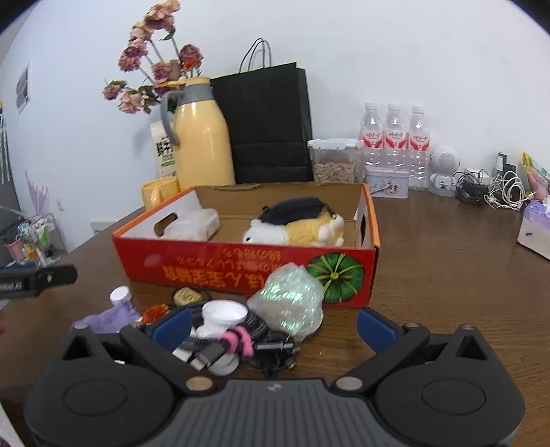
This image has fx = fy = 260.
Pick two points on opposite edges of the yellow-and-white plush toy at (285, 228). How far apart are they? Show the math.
Physical size: about 12.2 cm
Endpoints: (249, 228), (342, 228)
Size in pixels = 342 - 249 = 93 px
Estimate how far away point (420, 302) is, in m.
0.242
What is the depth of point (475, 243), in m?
0.335
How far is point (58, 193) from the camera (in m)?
1.204
